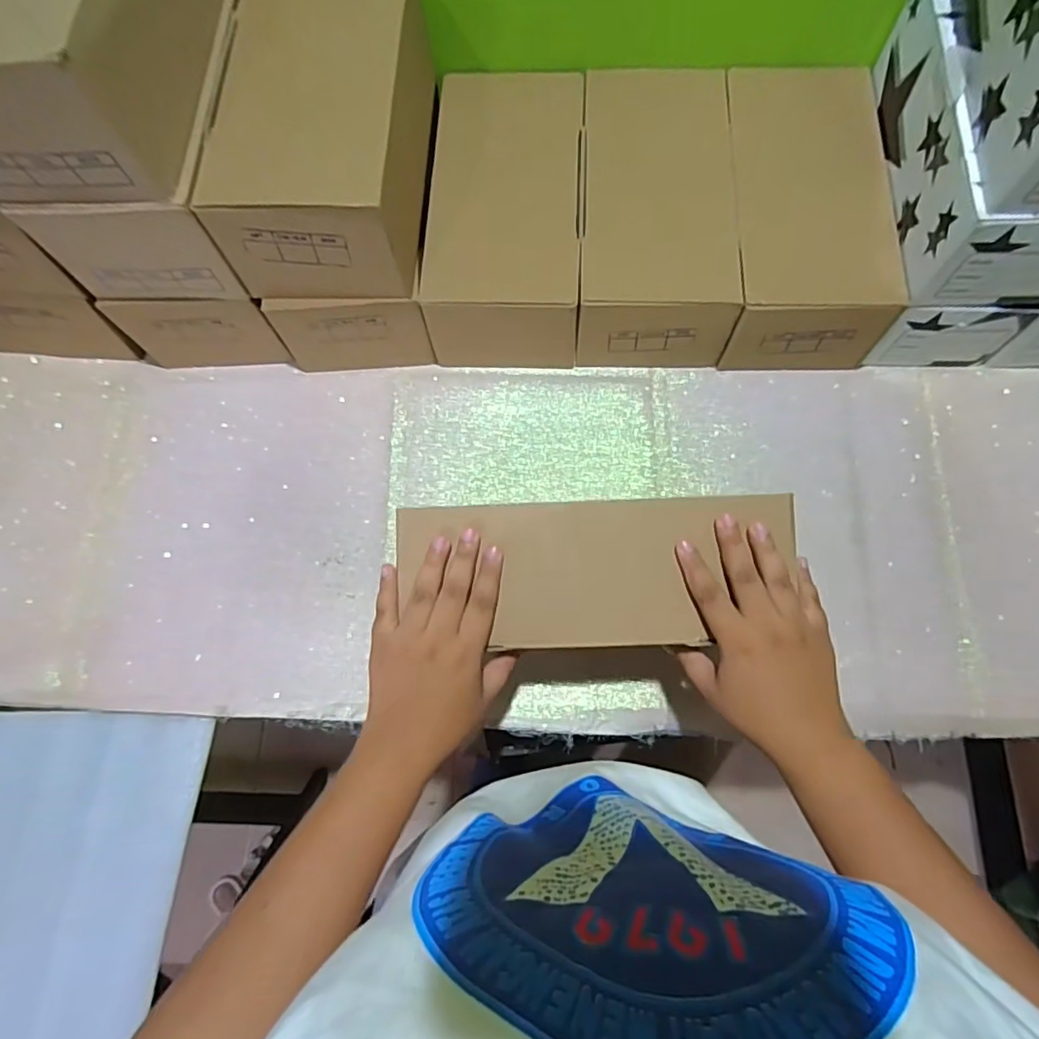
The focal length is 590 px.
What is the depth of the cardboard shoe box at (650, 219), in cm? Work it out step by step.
Endpoints: (659, 70), (659, 368)
Physical span ≈ 29.7 cm
Span in pixels = 368 - 70 = 298 px
Depth = focal length × physical span / span in pixels = 590 × 29.7 / 298 = 58.8 cm
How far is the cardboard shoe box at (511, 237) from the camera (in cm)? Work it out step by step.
Endpoints: (504, 73), (498, 368)
Physical span ≈ 29.6 cm
Span in pixels = √((504 - 498)² + (368 - 73)²) = 295 px
Depth = focal length × physical span / span in pixels = 590 × 29.6 / 295 = 59.2 cm
